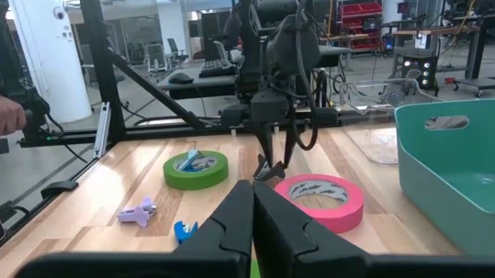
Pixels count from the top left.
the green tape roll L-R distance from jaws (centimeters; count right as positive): -4
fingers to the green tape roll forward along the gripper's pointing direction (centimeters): 36
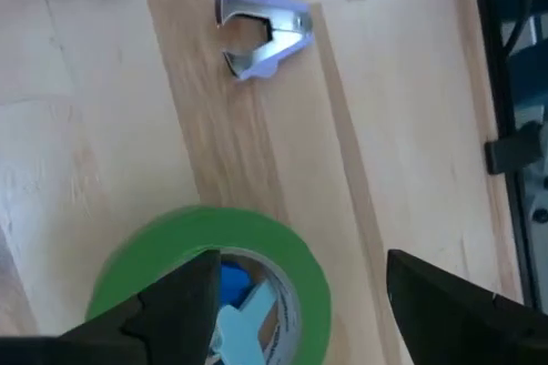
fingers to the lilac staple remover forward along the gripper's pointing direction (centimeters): 11
